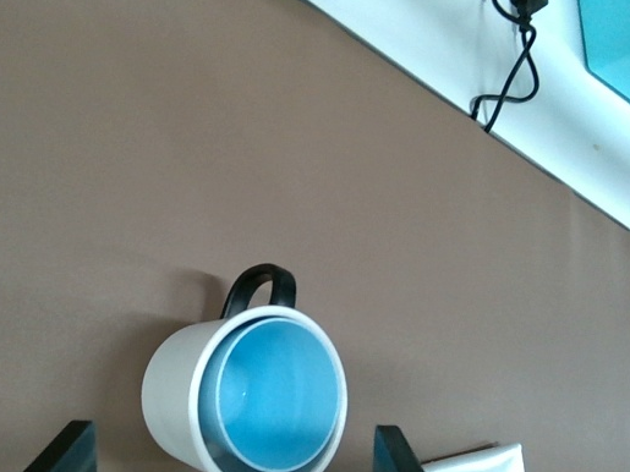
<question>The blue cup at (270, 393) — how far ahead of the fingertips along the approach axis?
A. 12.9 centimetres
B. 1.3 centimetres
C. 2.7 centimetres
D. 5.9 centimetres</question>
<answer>A</answer>
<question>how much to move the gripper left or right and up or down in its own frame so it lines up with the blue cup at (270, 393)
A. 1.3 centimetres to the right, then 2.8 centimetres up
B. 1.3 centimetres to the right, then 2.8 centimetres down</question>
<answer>B</answer>
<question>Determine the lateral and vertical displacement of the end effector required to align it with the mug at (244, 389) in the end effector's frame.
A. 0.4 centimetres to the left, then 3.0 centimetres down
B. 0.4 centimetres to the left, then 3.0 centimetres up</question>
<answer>A</answer>
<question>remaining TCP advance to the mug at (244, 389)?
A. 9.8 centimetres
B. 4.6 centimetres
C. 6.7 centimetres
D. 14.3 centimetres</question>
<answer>D</answer>
